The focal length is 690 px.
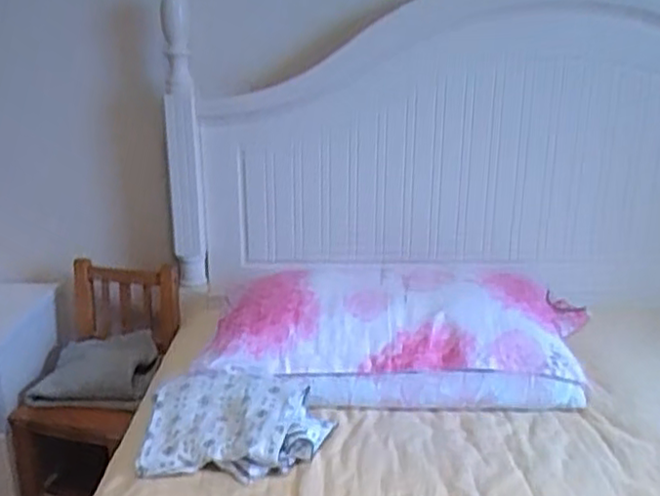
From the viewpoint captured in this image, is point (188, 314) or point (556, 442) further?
point (188, 314)

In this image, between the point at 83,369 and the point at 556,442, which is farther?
the point at 83,369

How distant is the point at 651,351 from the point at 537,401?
1.521ft

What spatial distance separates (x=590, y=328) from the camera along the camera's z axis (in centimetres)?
162.3

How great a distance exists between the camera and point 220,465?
1088 mm

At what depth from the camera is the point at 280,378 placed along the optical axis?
1244 mm

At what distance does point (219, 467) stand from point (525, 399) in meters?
0.565

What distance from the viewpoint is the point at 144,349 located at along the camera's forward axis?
5.424ft

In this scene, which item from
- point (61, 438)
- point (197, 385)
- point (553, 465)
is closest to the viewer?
point (553, 465)

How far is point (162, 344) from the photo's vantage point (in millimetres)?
1674

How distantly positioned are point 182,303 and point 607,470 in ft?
3.264

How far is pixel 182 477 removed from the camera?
1088 millimetres

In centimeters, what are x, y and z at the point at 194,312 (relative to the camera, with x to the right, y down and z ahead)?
(-32.2, 15.5, 164.5)

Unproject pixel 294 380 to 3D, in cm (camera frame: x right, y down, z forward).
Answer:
(-6.4, 23.8, 124.3)

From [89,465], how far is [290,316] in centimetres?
60.5

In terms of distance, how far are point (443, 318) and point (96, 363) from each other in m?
0.842

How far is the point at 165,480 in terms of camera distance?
109.0 centimetres

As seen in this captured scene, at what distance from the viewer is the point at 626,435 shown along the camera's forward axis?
3.771 feet

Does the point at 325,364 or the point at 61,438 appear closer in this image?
the point at 325,364

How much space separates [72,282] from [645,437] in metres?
1.339

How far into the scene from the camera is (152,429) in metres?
1.150

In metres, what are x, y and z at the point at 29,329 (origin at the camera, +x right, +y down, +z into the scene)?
(-0.769, 0.209, 1.769)

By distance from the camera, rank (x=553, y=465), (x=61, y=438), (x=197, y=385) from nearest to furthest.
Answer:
(x=553, y=465) < (x=197, y=385) < (x=61, y=438)
